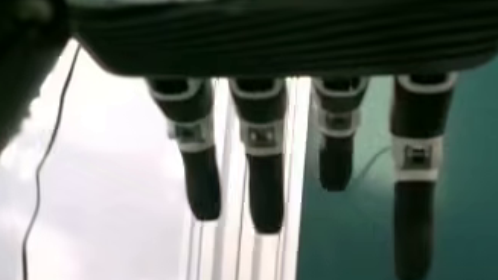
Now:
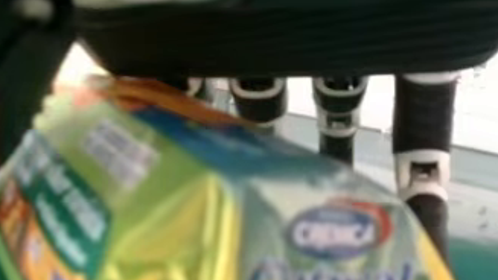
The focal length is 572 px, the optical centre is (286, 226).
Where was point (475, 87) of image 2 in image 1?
out of view
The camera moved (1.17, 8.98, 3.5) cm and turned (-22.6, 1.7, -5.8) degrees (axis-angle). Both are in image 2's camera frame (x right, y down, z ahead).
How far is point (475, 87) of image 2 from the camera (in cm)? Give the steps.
Match in image 1: out of view, so can't triangulate
Depth ≈ 48.1 cm
